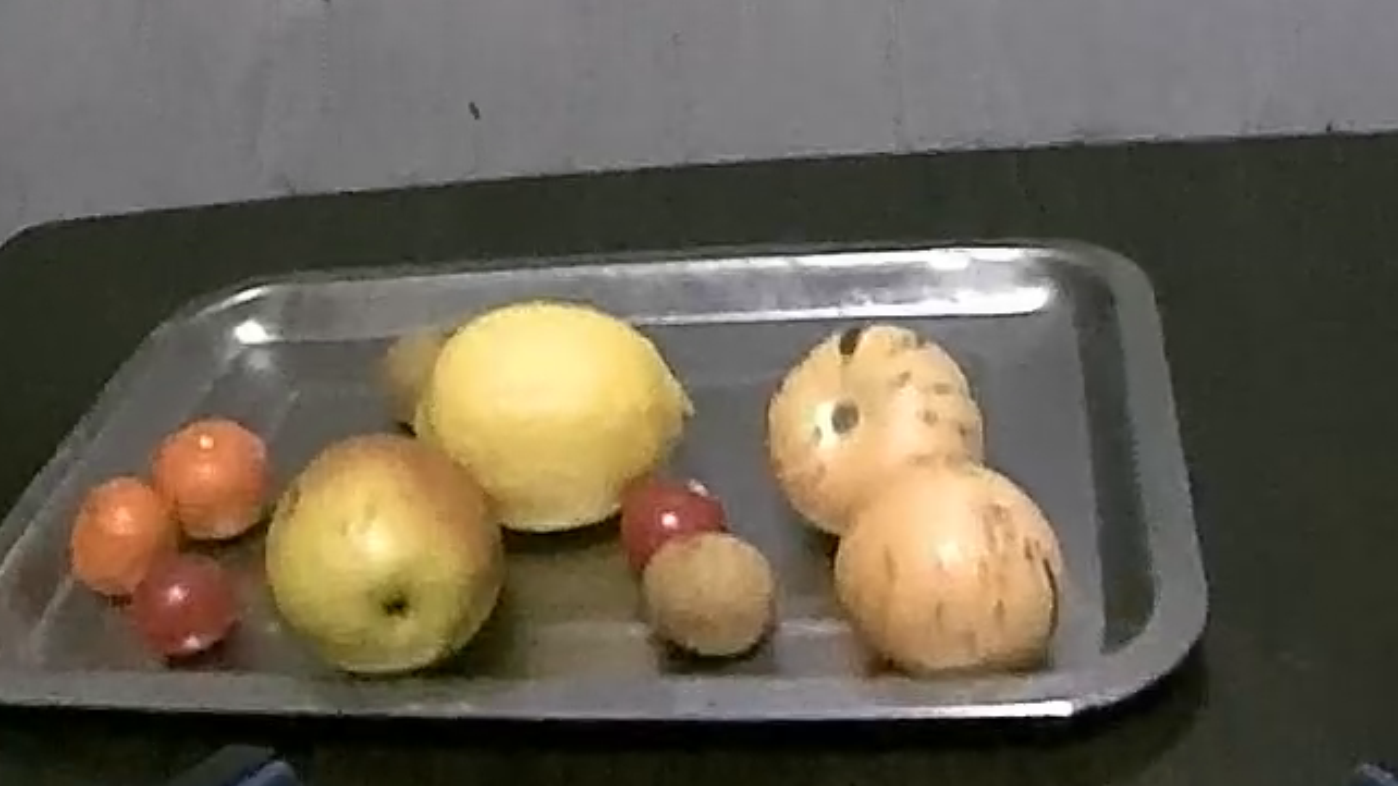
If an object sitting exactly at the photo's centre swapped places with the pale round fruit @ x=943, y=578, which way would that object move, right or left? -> right
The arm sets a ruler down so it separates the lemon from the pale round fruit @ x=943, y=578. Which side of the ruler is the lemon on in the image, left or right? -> left
